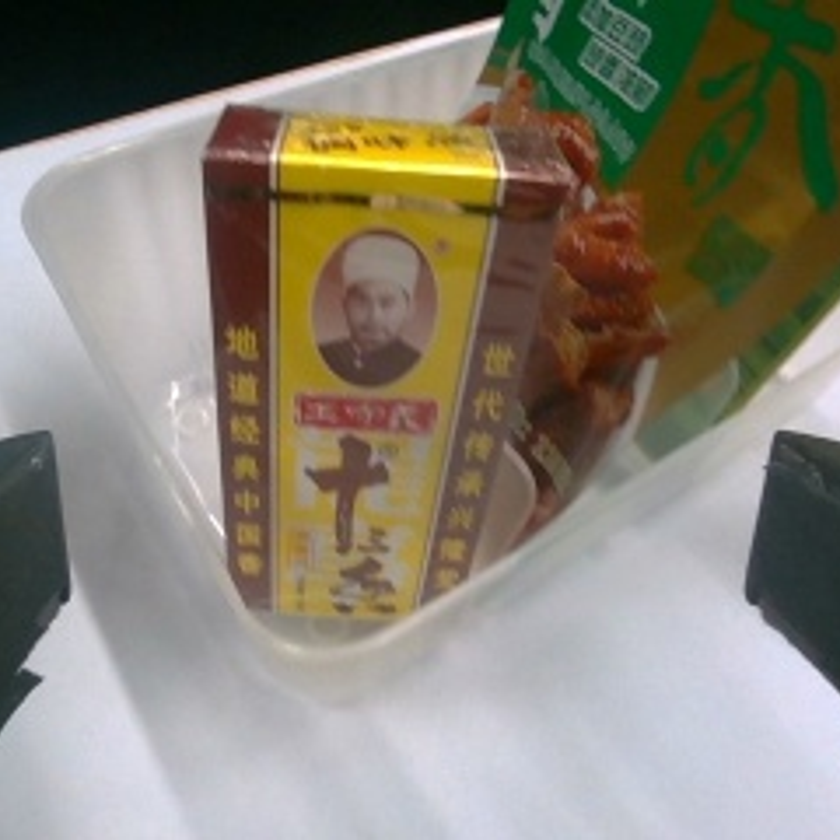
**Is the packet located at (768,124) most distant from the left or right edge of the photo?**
Left.

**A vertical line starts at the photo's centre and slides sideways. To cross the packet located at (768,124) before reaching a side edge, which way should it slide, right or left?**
Right.

